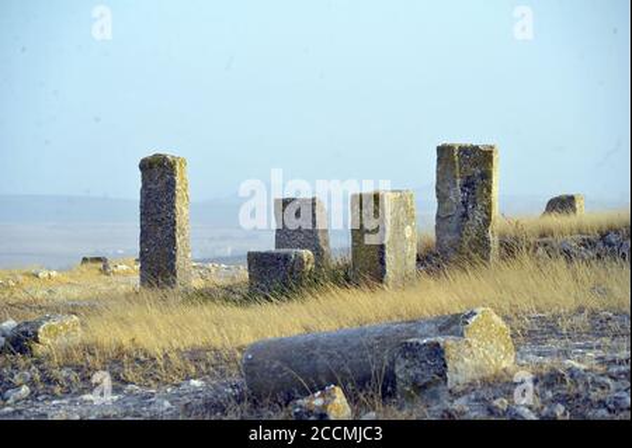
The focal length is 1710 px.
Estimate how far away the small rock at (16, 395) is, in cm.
1593.0
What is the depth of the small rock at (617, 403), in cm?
1122.7
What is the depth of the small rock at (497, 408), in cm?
1159.0
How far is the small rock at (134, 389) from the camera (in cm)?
1558.6
